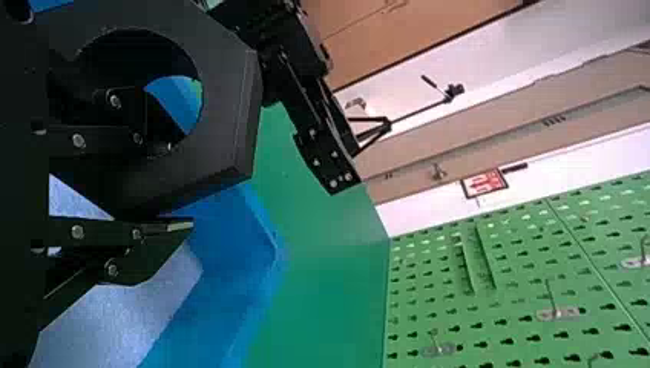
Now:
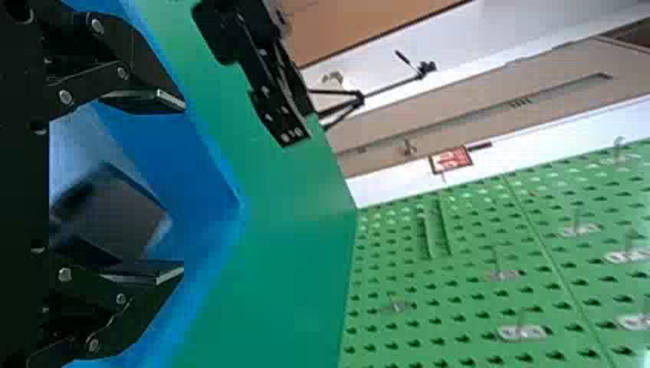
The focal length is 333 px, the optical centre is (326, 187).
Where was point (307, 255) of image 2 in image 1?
[341, 293]
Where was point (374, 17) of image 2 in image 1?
[395, 43]
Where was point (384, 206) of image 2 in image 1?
[417, 234]
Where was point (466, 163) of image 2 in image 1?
[502, 186]
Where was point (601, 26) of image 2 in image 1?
[637, 38]
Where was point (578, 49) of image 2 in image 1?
[613, 62]
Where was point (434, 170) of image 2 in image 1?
[467, 195]
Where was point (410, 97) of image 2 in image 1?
[437, 120]
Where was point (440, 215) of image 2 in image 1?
[480, 244]
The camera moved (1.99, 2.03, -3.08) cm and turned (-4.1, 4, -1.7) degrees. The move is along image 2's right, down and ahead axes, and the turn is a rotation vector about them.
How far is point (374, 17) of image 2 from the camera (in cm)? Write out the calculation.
Match in image 1: (395, 43)
Lens distortion: small
Without the rotation = (395, 43) rotated by (4.1, -4, 1.7) degrees = (378, 18)
Shift in x = 378 - 374 = 4 px, too small to triangulate
Depth by eye ~ 228.2 cm
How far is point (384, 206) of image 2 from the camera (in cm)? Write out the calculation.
Match in image 1: (417, 234)
Lens distortion: small
Without the rotation = (417, 234) rotated by (4.1, -4, 1.7) degrees = (391, 212)
Shift in x = 391 - 384 = 7 px, too small to triangulate
Depth by eye ~ 118.6 cm
